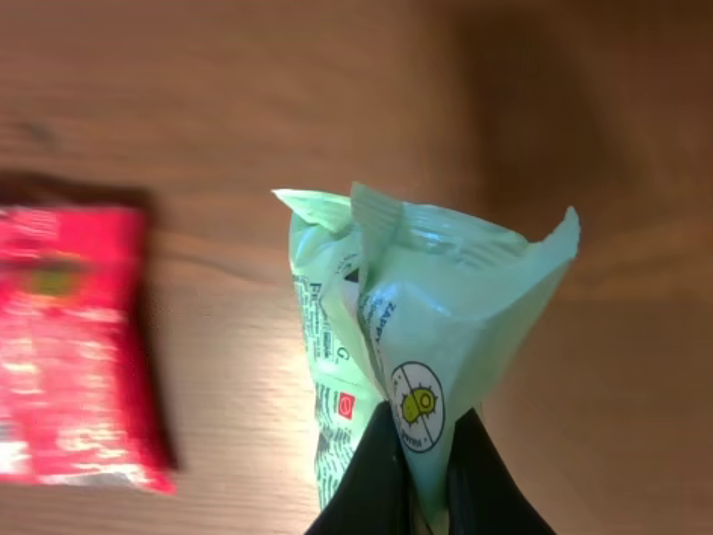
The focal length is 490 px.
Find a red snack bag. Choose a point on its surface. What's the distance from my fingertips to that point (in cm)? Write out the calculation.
Where the fingertips would meet: at (413, 441), depth ≈ 9.5 cm
Red snack bag: at (50, 416), depth ≈ 23.8 cm
Forward = object depth - fingertip depth = 23.8 - 9.5 = 14.3 cm
Right of the fingertips ≈ -17.8 cm
Down from the fingertips ≈ 4.2 cm
Distance = √(forward² + right² + down²) = √(14.3² + (-17.8)² + 4.2²) = 23.2 cm
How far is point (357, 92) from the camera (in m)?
0.23
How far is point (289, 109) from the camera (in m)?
0.23
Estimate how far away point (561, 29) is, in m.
0.22
